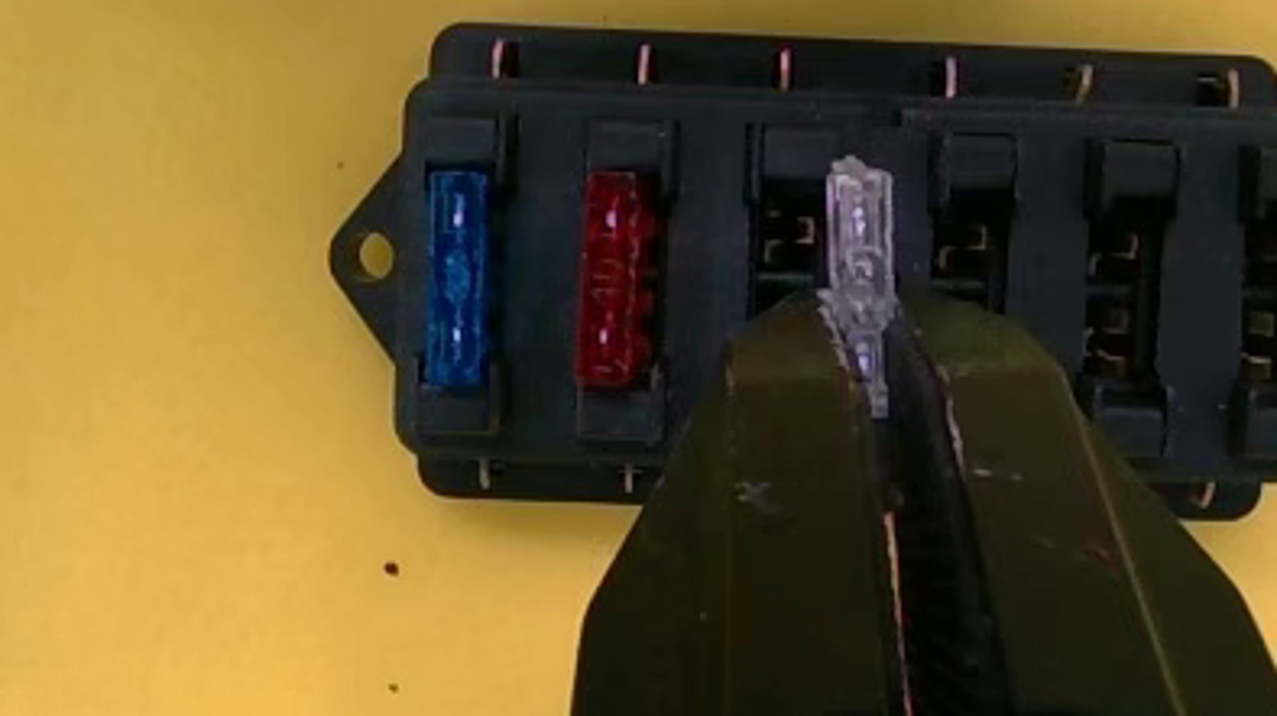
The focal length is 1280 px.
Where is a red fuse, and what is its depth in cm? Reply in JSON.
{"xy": [610, 280], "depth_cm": 11.6}
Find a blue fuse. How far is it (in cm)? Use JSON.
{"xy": [455, 280], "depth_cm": 11.5}
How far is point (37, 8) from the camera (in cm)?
13.9
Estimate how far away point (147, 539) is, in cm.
14.2
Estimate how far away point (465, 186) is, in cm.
11.6
